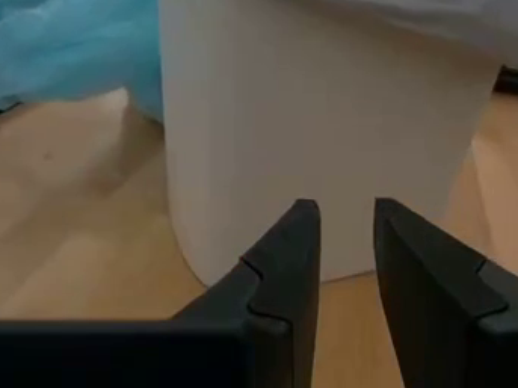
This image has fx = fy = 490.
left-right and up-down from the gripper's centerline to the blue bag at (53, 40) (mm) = 193 left, then 2 up
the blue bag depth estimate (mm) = 349
